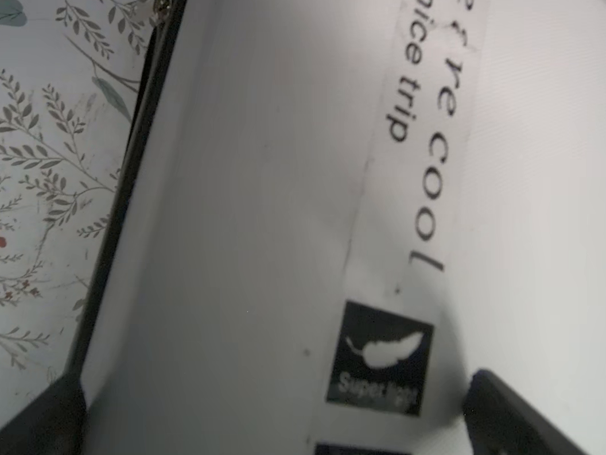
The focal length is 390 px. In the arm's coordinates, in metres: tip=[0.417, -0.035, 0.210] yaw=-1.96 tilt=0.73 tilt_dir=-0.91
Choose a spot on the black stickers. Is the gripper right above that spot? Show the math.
Black stickers: pixel (380, 359)
Going straight down, the gripper lands at: (272, 396)
Offset right in the image ~ 0.020 m
Offset up in the image ~ 0.009 m
Image right, in the arm's axes = (cos(yaw), sin(yaw)) = (cos(-1.96), sin(-1.96)) = (-0.379, -0.925)
Image up, in the arm's axes = (-sin(yaw), cos(yaw)) = (0.925, -0.379)
Move = offset right * image right + offset up * image up = 0.020 * (-0.379, -0.925) + 0.009 * (0.925, -0.379) = (0.001, -0.022) m
Target = tip + move = (0.417, -0.035) + (0.001, -0.022) = (0.418, -0.057) m
Length of the move = sqrt(0.001**2 + (-0.022)**2) = 0.022 m
Lined up (within 0.02 m)? 0.022 >= 0.02, so no
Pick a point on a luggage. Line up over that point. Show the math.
Luggage: pixel (499, 185)
Going straight down, the gripper lands at: (272, 396)
Offset right in the image ~ 0.057 m
Offset up in the image ~ 0.048 m
Image right, in the arm's axes = (cos(yaw), sin(yaw)) = (cos(-1.96), sin(-1.96)) = (-0.379, -0.925)
Image up, in the arm's axes = (-sin(yaw), cos(yaw)) = (0.925, -0.379)
Move = offset right * image right + offset up * image up = 0.057 * (-0.379, -0.925) + 0.048 * (0.925, -0.379) = (0.023, -0.071) m
Target = tip + move = (0.417, -0.035) + (0.023, -0.071) = (0.440, -0.106) m
Length of the move = sqrt(0.023**2 + (-0.071)**2) = 0.075 m
Lined up before the move (within 0.02 m)? 0.075 >= 0.02, so no
